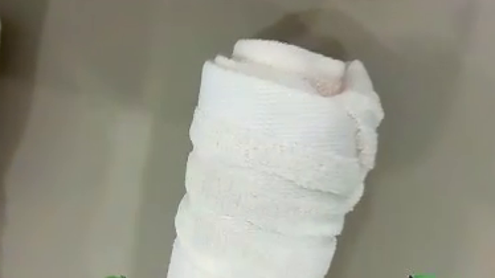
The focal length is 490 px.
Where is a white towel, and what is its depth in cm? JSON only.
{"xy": [286, 115], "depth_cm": 16.9}
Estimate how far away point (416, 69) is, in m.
0.222
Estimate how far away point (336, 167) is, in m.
0.178
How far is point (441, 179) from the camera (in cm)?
23.0
